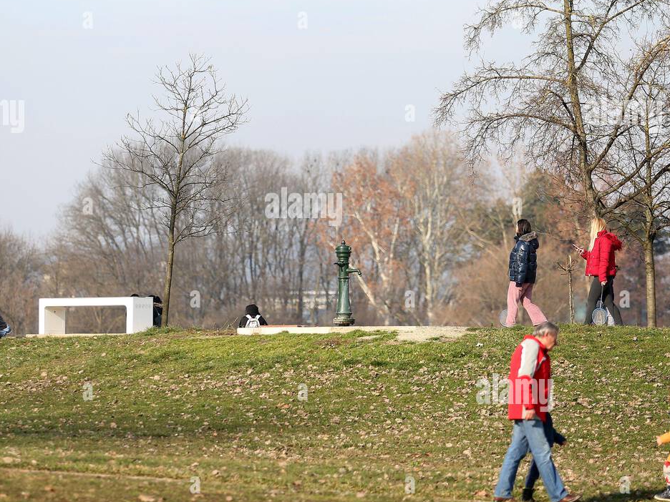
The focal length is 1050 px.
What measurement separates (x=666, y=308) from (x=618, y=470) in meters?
56.7

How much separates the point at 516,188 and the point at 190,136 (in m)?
37.8

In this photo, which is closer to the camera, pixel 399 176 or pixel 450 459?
pixel 450 459

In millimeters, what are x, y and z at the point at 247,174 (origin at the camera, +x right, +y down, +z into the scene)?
(-5902, -5130, 70244)

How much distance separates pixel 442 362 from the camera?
17220 millimetres

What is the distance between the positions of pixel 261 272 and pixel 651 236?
47.1 meters

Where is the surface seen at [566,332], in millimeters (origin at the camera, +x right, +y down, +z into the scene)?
(3987, 1411, 18175)

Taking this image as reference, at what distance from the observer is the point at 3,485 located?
8496 millimetres

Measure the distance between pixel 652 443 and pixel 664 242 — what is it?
5384 centimetres

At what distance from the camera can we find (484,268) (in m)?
62.2

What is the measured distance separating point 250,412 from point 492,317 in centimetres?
4728

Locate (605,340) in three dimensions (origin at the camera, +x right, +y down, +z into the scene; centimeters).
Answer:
(453, 149, 1771)

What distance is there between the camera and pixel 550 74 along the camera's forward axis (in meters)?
23.8

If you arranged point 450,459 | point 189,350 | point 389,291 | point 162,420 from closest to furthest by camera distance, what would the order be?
point 450,459 → point 162,420 → point 189,350 → point 389,291

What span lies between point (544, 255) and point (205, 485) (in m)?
53.6

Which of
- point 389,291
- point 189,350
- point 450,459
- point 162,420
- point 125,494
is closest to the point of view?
point 125,494

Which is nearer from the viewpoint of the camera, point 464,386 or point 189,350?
point 464,386

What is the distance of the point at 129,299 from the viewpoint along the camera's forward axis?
894 inches

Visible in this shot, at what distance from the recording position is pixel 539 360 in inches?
376

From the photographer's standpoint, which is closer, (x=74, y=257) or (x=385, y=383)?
(x=385, y=383)

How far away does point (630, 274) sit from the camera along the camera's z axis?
64844 millimetres

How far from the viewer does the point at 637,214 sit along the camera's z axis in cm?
2585

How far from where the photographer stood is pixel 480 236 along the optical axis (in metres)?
65.2
